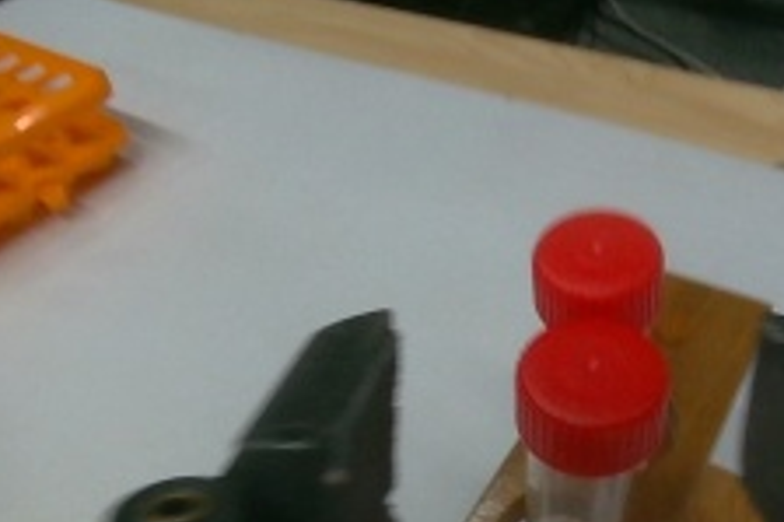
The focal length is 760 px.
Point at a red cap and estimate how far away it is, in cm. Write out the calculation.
Position in the image: (593, 366)
Edges: (593, 320), (593, 474)
Span in the image = 474 − 320 = 154 px
Actual span ≈ 2.1 cm
Distance from the camera = focal length × actual span ÷ span in the image = 760 × 2.1 ÷ 154 = 10.4 cm
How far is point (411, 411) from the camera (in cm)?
26.4
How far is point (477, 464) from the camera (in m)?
0.25
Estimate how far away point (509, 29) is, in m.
1.60
